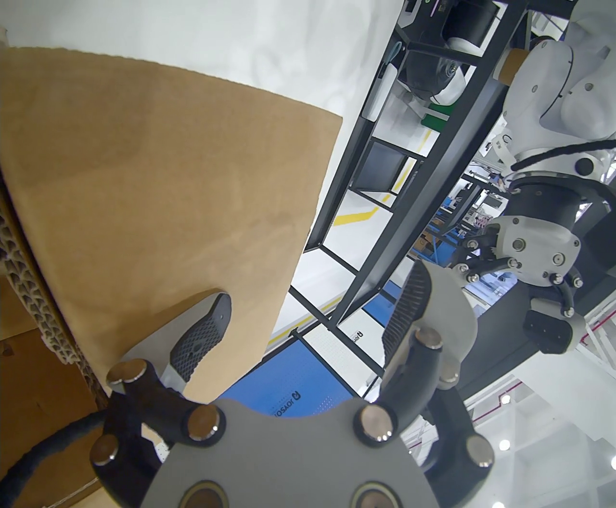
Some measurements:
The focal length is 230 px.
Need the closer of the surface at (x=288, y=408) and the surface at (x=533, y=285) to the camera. surface at (x=533, y=285)
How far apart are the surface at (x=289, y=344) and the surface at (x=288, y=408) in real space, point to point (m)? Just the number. 0.68
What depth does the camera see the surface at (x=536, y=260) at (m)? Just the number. 0.19
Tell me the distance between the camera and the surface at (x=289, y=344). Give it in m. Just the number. 2.75
